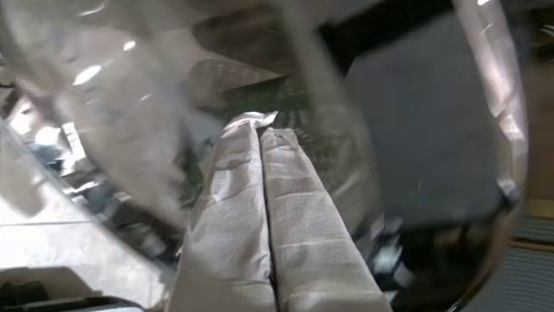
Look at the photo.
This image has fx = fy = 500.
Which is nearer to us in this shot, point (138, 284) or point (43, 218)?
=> point (43, 218)
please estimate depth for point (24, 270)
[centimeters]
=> about 86.7 cm
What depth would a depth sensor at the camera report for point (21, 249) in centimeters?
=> about 86.7 cm
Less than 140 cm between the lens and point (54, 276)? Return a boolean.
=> true
